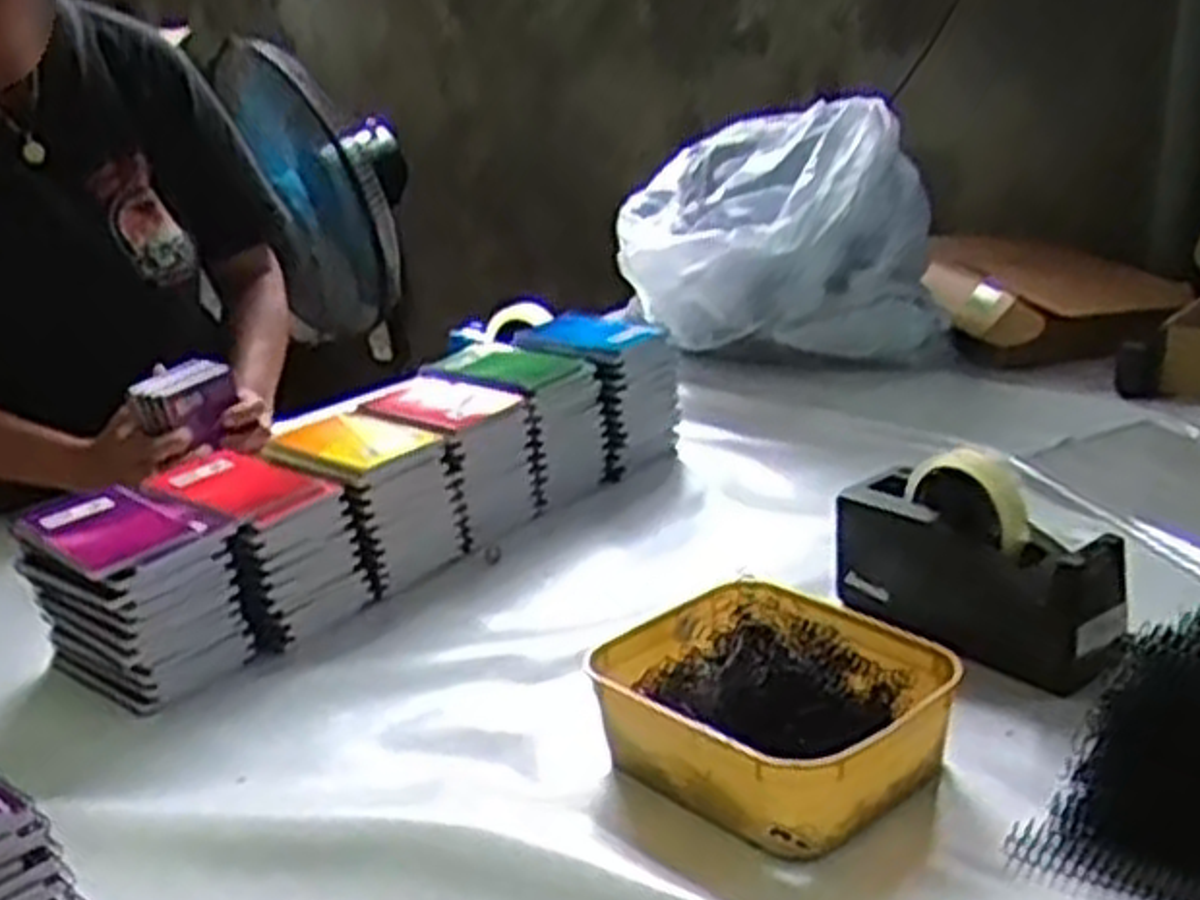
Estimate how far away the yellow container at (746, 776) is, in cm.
74.5
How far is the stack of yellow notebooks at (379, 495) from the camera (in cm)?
102.8
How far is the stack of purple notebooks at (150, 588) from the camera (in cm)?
90.7
